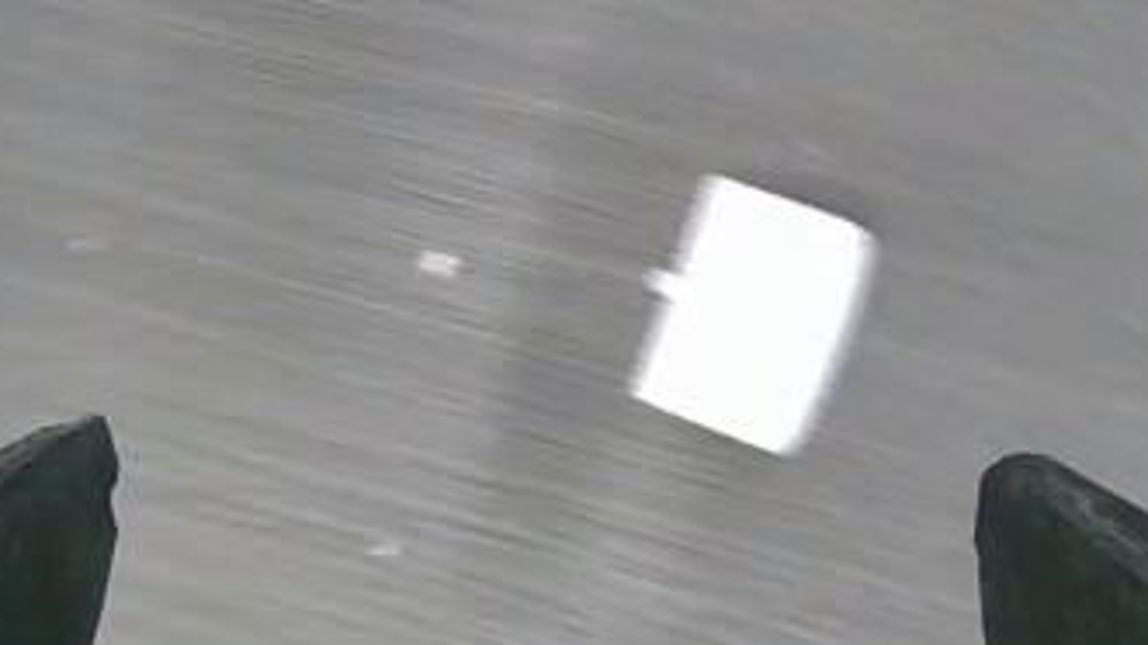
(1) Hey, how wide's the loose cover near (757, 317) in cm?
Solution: 4.3 centimetres
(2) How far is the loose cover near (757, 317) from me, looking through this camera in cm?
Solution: 30.8 centimetres
